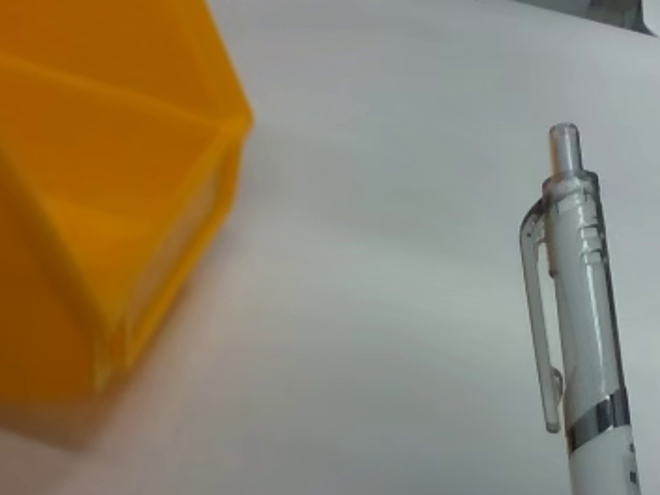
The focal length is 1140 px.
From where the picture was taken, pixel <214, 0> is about 26.4 inches away.
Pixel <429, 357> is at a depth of 17.7 inches.
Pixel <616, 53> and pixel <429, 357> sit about 13.0 inches from each other.
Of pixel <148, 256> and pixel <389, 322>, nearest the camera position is pixel <148, 256>.
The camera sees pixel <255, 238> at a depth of 19.4 inches.
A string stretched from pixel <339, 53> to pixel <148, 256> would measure 11.7 inches.
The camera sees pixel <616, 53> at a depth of 27.6 inches.
